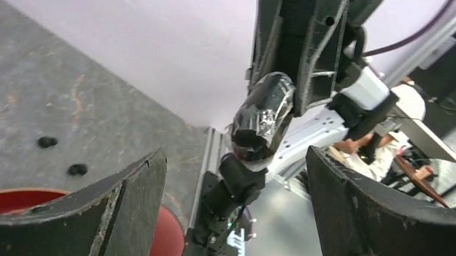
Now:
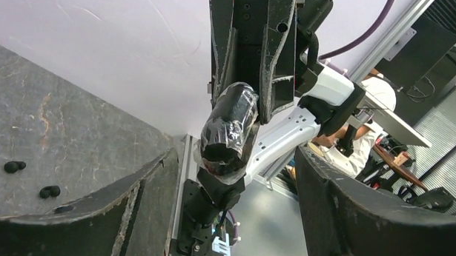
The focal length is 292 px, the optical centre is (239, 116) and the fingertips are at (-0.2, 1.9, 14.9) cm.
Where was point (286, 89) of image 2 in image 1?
[325, 84]
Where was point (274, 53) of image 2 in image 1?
[317, 47]
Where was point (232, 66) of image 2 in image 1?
[273, 56]
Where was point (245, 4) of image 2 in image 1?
out of view
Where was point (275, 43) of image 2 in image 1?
[319, 36]
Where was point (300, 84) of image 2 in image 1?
[342, 78]
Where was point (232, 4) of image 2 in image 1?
out of view
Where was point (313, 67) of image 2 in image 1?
[358, 62]
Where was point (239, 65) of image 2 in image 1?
[281, 55]
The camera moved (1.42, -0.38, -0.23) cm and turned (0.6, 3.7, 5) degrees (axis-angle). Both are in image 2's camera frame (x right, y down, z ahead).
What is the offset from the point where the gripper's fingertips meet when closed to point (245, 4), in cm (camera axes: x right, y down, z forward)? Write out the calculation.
Same point in image 1: out of view, so can't triangulate
Estimated depth ≈ 24.4 cm
Right of the camera = (x - centre x) * depth / focal length = (245 - 239) * 24.4 / 292 = 0.5 cm
Down from the camera = (y - centre y) * depth / focal length = (4 - 116) * 24.4 / 292 = -9.4 cm
From the fingertips = (right, down, depth) - fingertips = (0.5, -9.4, 24.4) - (-0.2, 1.9, 14.9) = (0.7, -11.3, 9.5) cm
Would closing now pinch that exact spot? no
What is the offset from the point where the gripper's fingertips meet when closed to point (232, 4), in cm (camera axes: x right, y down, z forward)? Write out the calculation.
Same point in image 1: out of view, so can't triangulate
Estimated depth ≈ 23.0 cm
Right of the camera = (x - centre x) * depth / focal length = (232 - 239) * 23.0 / 292 = -0.6 cm
Down from the camera = (y - centre y) * depth / focal length = (4 - 116) * 23.0 / 292 = -8.8 cm
From the fingertips = (right, down, depth) - fingertips = (-0.6, -8.8, 23.0) - (-0.2, 1.9, 14.9) = (-0.4, -10.7, 8.1) cm
Would closing now pinch that exact spot? no
